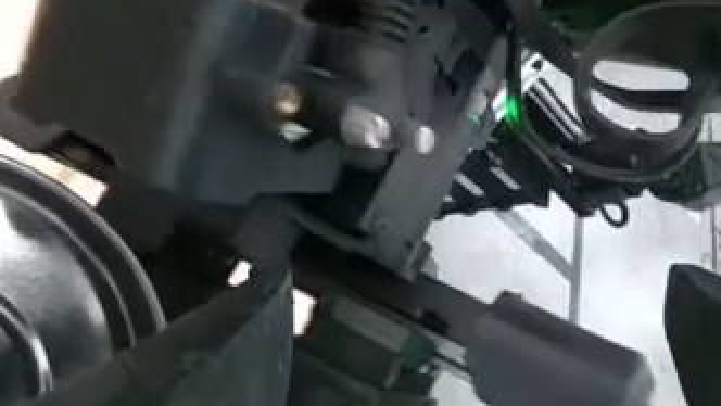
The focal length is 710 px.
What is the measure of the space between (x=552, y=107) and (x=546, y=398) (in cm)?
63.5

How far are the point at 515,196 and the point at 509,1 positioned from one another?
0.597 m

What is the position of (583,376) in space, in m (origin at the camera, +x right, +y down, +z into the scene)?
(0.040, 0.031, 0.124)

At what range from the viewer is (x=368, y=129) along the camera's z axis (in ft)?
0.378

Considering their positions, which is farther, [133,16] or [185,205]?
[185,205]

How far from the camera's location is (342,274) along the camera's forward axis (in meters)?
0.160

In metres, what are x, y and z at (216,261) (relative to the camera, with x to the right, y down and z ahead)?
(-0.036, 0.015, 0.181)

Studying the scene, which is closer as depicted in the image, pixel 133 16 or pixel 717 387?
pixel 717 387

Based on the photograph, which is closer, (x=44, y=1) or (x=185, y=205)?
(x=44, y=1)

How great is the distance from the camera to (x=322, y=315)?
15.5 cm

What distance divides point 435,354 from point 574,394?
1.46 inches

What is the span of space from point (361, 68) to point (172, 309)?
0.280 ft

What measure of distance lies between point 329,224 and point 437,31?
4.9 cm

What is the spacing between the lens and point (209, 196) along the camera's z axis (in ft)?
0.362

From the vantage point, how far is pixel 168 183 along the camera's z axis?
0.107m

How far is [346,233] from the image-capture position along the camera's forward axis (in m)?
0.151

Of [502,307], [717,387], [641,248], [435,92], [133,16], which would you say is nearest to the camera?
[717,387]

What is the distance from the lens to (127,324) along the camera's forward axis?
0.549ft

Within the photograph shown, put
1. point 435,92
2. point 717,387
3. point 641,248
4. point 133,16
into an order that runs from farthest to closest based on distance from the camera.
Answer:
point 641,248 > point 435,92 > point 133,16 > point 717,387

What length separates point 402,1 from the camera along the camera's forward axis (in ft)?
0.494

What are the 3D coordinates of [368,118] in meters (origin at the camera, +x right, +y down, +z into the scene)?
(0.001, -0.014, 0.116)

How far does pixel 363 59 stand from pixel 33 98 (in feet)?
0.179

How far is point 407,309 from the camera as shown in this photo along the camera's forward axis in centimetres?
15.4
